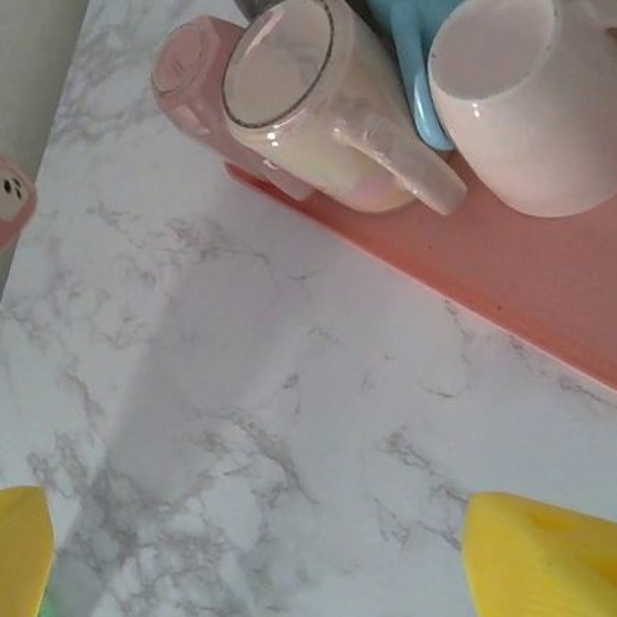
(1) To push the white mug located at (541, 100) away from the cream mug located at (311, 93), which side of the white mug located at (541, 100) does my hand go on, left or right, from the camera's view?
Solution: left
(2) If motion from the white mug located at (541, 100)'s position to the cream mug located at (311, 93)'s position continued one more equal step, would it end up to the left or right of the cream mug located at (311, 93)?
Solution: left
